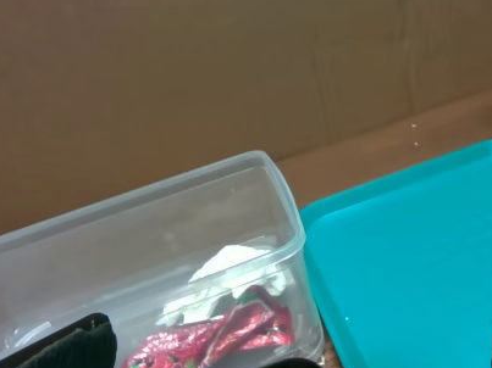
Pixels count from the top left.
Projected onto the approach axis, the distance from the fingertips to the red foil wrapper comes to 142 millimeters.
The in-plane displacement between the gripper axis and the red foil wrapper amounts to 90 millimeters to the left and 159 millimeters down.
